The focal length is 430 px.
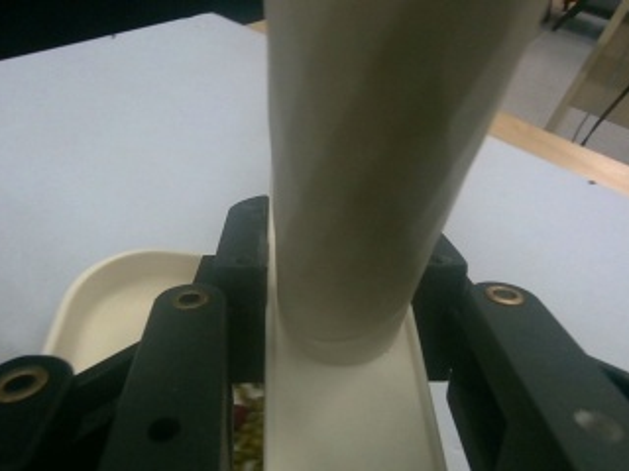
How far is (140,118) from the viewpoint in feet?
0.95

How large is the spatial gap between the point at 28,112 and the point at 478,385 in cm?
31.9

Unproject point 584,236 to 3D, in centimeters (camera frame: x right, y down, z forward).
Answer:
(16.9, 0.1, 27.6)

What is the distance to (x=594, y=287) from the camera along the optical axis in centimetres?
24.3

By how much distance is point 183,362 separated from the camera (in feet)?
0.19

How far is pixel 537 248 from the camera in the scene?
0.26 m

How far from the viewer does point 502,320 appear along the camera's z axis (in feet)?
0.23

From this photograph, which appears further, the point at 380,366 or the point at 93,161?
the point at 93,161

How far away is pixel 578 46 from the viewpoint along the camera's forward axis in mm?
2782

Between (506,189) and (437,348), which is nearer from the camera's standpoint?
(437,348)

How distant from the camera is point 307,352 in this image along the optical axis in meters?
0.08

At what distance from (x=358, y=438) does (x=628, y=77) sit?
142.9cm

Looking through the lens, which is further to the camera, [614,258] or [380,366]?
[614,258]

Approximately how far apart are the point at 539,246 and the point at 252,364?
0.23 meters

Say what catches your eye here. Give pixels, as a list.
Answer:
- round upright handle [376,167]

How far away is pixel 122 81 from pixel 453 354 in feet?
1.09

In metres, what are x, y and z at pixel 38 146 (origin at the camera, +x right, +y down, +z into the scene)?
(-0.170, -0.055, 0.252)

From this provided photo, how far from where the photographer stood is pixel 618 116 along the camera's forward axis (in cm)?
121.3
